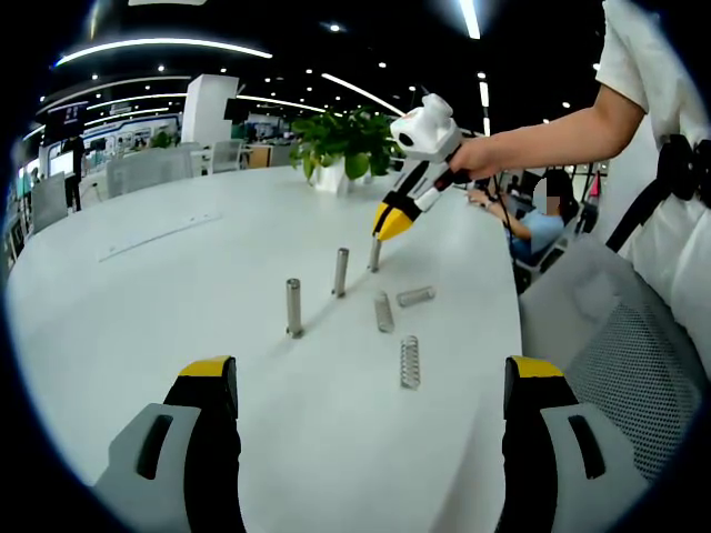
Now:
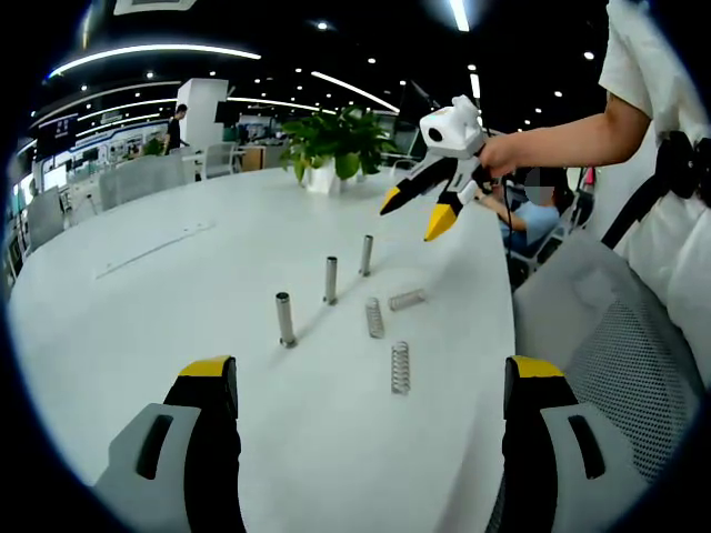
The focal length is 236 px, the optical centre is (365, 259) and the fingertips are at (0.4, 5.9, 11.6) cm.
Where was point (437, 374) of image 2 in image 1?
[445, 371]
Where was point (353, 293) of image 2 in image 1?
[362, 288]
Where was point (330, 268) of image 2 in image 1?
[341, 260]
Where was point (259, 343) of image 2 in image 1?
[265, 333]
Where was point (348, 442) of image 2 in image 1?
[354, 437]
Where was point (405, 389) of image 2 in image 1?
[414, 383]
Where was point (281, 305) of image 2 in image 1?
[291, 292]
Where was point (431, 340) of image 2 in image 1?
[440, 337]
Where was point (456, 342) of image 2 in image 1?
[465, 340]
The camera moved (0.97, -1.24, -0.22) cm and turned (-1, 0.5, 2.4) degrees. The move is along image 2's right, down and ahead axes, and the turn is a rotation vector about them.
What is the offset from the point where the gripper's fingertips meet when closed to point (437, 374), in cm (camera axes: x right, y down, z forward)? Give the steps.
Same point in image 1: (445, 371)
Lens distortion: too large to triangulate
Depth by eye ≈ 19.9 cm
Right of the camera ≈ 6.9 cm
Down from the camera ≈ 11.0 cm
Offset = (right, down, depth) - fingertips = (6.9, 11.0, 19.9) - (0.4, 5.9, 11.6) = (6.5, 5.1, 8.3) cm
Between the fingers? no
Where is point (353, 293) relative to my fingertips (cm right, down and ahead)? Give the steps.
Same point in image 1: (362, 288)
Lens distortion: small
Corrected for the turn = (362, 288) rotated by (1, -0.5, -2.4) degrees = (361, 284)
Disparity in y = 284 - 293 = -9 px, too small to triangulate
Depth by eye ≈ 30.0 cm
Right of the camera = (x - centre x) * depth / focal length = (353 - 365) * 30.0 / 236 = -1.5 cm
Down from the camera = (y - centre y) * depth / focal length = (293 - 259) * 30.0 / 236 = 4.3 cm
Offset = (right, down, depth) - fingertips = (-1.5, 4.3, 30.0) - (0.4, 5.9, 11.6) = (-1.9, -1.6, 18.4) cm
Between the fingers? no
